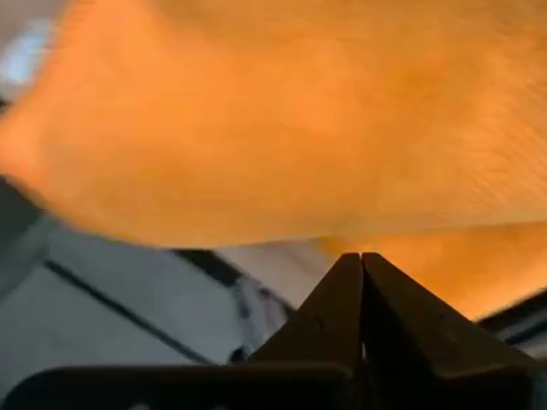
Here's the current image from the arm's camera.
Please tell me the depth of the spot at (40, 43) as seen from the camera. Answer: about 220 mm
What depth would a depth sensor at the camera report for the spot at (493, 281)? Answer: about 187 mm
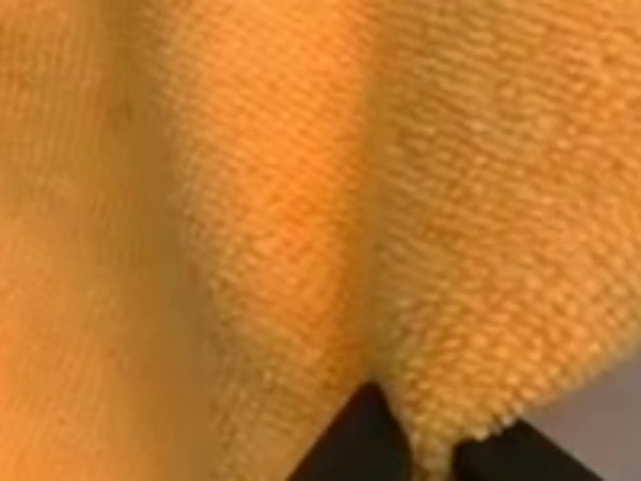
Please tell me the depth of the orange towel at (418, 354) as seen from the camera. Answer: about 101 mm
What depth would a depth sensor at the camera report for the spot at (84, 97)? Answer: about 160 mm
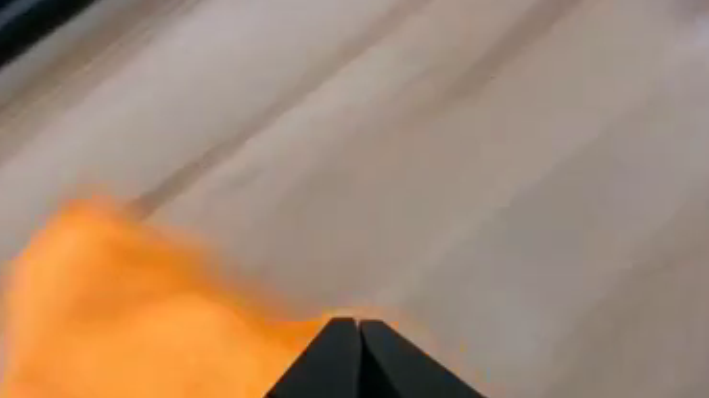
Please tell me the depth of the spot at (10, 266) as seen from the camera. Answer: about 230 mm
What depth would a depth sensor at the camera report for the spot at (372, 12)? Answer: about 274 mm
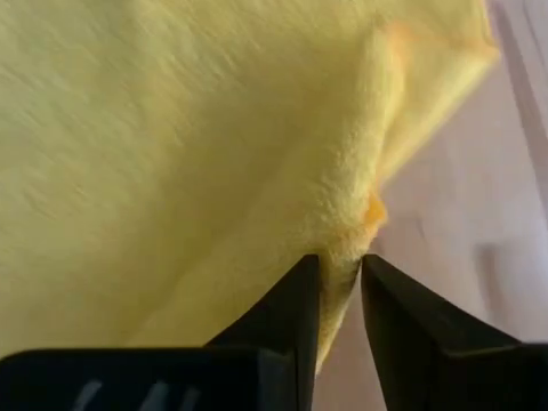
Please tell me the depth of the yellow towel at (166, 159) as seen from the camera. Answer: about 143 mm
What depth would a depth sensor at the camera report for the spot at (368, 168)? Answer: about 127 mm
